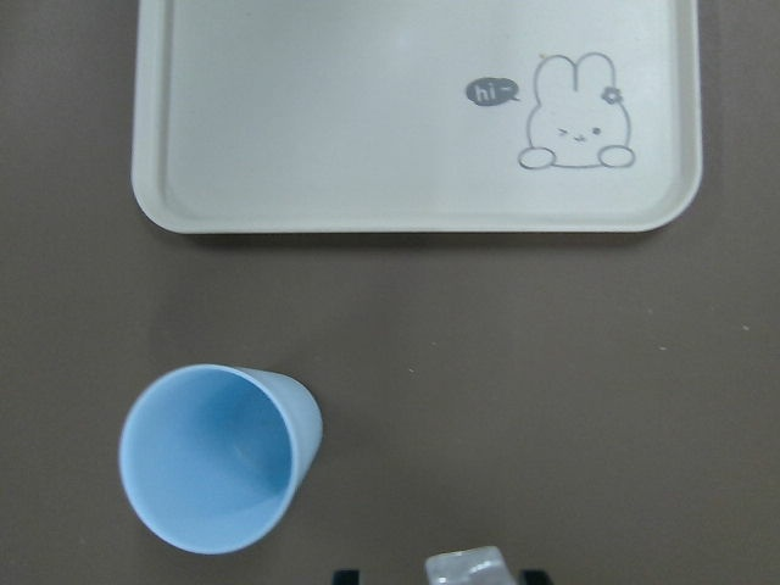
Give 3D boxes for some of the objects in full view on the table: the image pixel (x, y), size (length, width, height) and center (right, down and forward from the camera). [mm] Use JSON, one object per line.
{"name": "light blue cup", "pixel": [212, 457], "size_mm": [79, 73, 81], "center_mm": [-71, 71, 273]}

